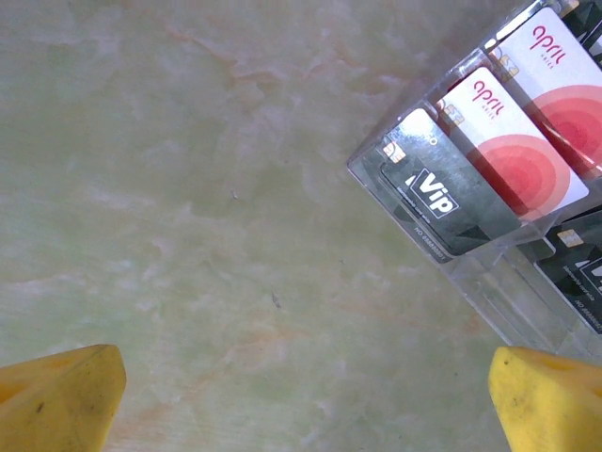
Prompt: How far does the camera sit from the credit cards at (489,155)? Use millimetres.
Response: It's roughly 195 mm from the lens.

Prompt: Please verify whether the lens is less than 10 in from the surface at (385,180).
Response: Yes

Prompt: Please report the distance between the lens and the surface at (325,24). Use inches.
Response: I'd say 9.3 in.

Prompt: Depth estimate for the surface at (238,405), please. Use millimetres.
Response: Close to 191 mm.

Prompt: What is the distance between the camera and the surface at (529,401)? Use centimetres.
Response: Approximately 7.8 cm.

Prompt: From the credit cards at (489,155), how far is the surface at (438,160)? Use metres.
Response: I get 0.026 m.

